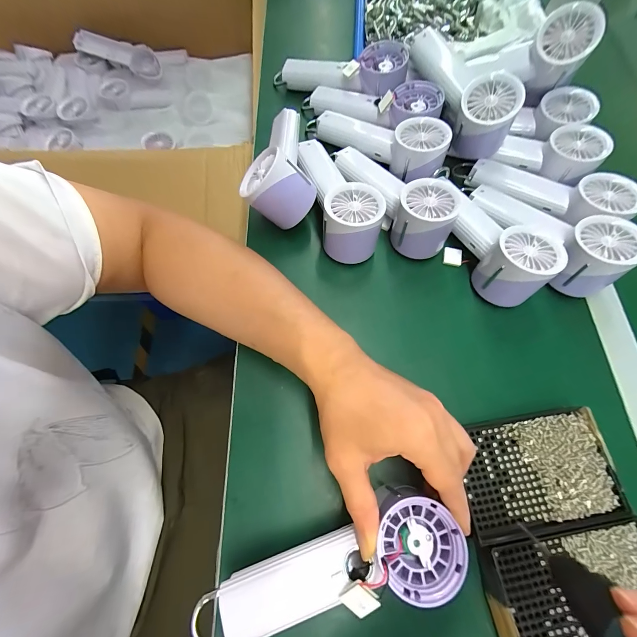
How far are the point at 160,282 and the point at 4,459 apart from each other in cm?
17.4

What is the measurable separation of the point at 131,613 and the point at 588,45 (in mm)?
788

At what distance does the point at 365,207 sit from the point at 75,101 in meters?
0.68

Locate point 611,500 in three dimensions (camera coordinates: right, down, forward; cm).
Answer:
(25.0, 15.6, 25.1)

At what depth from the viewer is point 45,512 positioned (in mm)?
246

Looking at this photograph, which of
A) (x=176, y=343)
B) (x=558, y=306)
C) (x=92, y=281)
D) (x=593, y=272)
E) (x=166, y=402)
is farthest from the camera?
(x=176, y=343)

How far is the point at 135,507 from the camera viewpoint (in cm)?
31.6

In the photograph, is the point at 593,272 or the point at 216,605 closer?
the point at 216,605

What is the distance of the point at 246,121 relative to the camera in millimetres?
628

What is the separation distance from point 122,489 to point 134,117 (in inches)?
27.95

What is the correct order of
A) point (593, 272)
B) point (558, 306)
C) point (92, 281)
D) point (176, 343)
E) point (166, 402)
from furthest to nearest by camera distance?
point (176, 343), point (166, 402), point (558, 306), point (593, 272), point (92, 281)

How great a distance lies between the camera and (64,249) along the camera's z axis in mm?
223

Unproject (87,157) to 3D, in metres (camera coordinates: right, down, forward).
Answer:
(-0.324, -0.226, 0.412)

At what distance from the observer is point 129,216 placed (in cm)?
28.0

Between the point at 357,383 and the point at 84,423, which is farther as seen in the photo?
the point at 84,423

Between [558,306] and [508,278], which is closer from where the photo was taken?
[508,278]

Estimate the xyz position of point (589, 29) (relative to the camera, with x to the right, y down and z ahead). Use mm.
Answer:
(302, -322, 327)

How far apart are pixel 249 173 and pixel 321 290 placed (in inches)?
6.08

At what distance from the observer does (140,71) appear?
0.64 meters

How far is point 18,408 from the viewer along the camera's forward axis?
210mm

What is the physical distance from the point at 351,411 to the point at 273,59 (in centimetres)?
70.8

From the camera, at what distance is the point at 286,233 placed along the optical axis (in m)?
0.34

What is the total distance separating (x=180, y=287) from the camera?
284 millimetres
